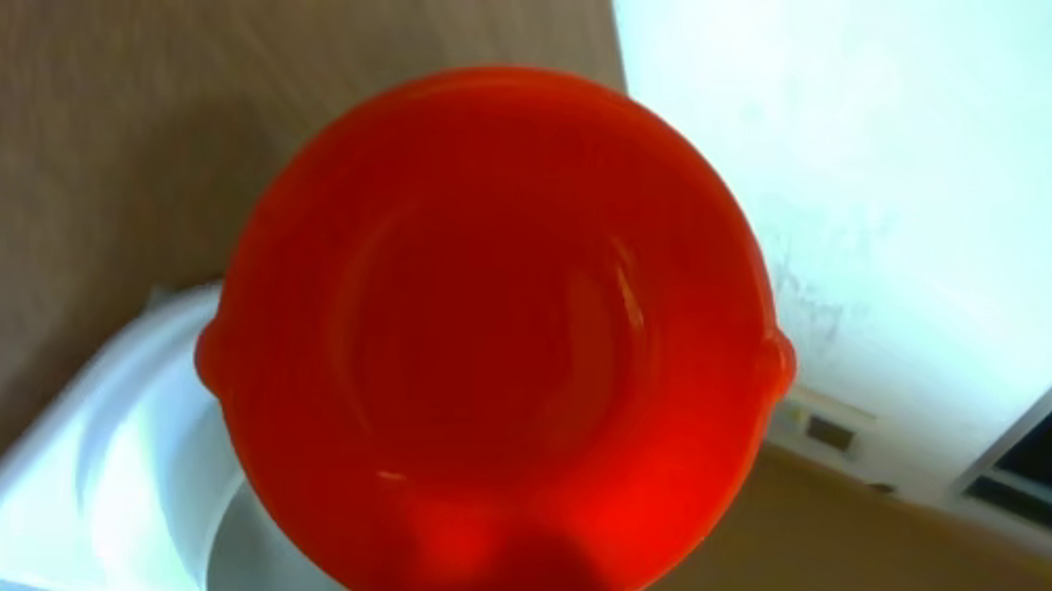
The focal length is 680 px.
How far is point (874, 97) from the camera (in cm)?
42.1
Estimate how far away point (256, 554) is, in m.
0.316
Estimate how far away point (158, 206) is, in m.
0.263
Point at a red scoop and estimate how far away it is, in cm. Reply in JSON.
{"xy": [495, 355], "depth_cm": 7.8}
